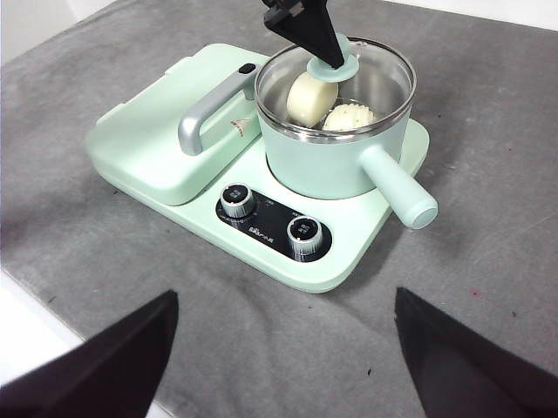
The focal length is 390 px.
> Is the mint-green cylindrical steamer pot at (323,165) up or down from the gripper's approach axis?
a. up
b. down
b. down
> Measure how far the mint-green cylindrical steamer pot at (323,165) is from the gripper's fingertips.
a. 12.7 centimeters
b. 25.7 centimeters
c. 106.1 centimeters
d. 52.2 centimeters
b. 25.7 centimeters
